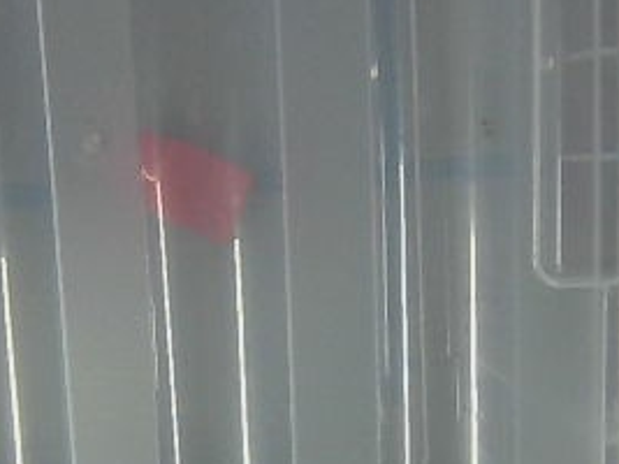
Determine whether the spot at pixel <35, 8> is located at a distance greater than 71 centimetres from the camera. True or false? false
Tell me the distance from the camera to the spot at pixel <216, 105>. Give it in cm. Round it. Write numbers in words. thirty-two centimetres
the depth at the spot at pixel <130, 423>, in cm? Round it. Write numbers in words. thirty-two centimetres
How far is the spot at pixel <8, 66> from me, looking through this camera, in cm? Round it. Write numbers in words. thirty-two centimetres
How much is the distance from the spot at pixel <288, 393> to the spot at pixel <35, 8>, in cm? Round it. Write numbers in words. thirteen centimetres
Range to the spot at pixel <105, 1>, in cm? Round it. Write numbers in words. thirty-two centimetres
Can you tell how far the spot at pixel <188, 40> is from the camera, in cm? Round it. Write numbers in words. thirty-two centimetres
